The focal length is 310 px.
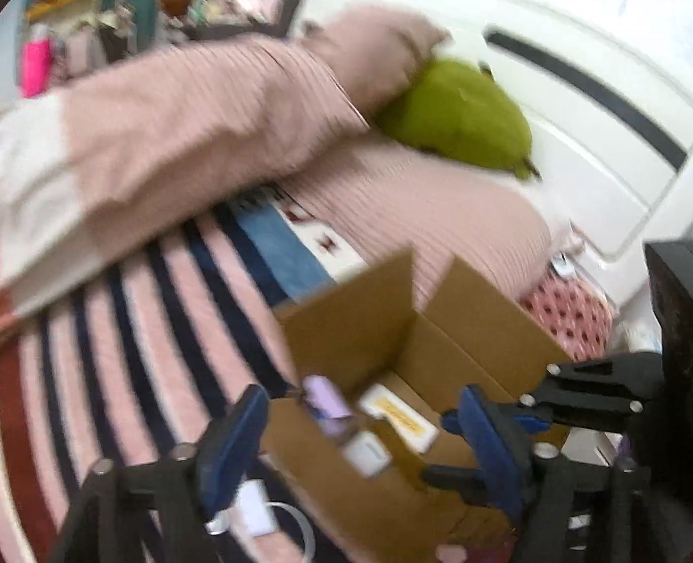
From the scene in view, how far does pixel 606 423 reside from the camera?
0.379ft

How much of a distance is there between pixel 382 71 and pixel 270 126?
0.211 meters

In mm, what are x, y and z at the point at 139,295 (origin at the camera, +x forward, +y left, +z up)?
(355, 280, -14)

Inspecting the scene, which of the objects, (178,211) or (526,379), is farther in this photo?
(178,211)

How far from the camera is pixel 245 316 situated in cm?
37.0

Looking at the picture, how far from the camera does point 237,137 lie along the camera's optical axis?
0.387m

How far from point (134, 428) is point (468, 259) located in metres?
0.441

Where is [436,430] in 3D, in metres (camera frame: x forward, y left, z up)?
(0.300, -0.097, -0.160)

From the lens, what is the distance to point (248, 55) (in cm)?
37.8

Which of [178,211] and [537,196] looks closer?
[178,211]

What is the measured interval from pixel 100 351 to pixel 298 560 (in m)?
0.323

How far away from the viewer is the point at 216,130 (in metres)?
0.362

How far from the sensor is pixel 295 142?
0.434 m

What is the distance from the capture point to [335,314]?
210 millimetres

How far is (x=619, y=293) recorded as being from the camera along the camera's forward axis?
1.586 ft

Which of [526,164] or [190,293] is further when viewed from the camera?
[526,164]

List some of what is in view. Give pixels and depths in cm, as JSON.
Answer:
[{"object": "striped bedspread", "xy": [111, 368], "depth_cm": 28.0}, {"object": "yellow label", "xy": [402, 417], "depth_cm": 29.6}]

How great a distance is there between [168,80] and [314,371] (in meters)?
0.458
